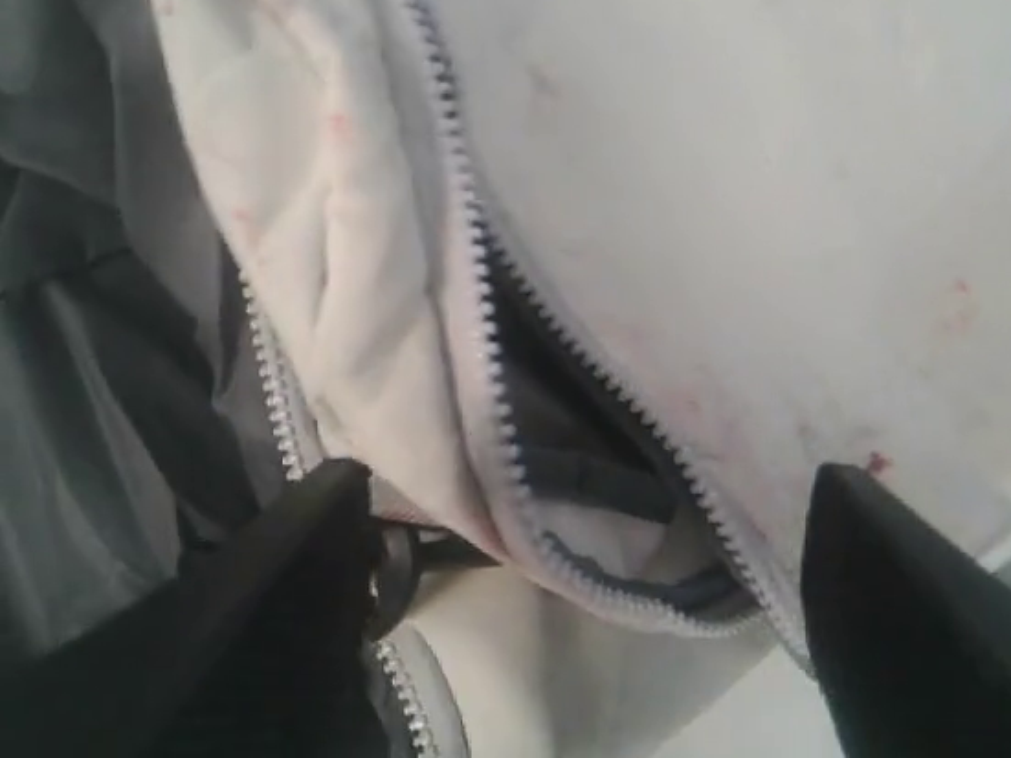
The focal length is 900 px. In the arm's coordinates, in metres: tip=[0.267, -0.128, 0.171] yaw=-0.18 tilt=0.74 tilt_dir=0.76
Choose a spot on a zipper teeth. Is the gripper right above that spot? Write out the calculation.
Zipper teeth: at (446, 111)
Going straight down, the gripper lands at: (481, 507)
Gap right in the picture ≈ -0.007 m
Gap up in the picture ≈ 0.073 m
Picture right, in the arm's axes = (cos(yaw), sin(yaw)) = (cos(-0.18), sin(-0.18)) = (0.984, -0.179)
Picture up, in the arm's axes = (-sin(yaw), cos(yaw)) = (0.179, 0.984)
Move = gap right * picture right + gap up * picture up = -0.007 * (0.984, -0.179) + 0.073 * (0.179, 0.984) = (0.006, 0.073) m
New position = tip + move = (0.267, -0.128) + (0.006, 0.073) = (0.273, -0.055) m
Distance to move = sqrt(0.006^2 + 0.073^2) = 0.073 m
Lined up (within 0.02 m)? 0.073 >= 0.02, so no
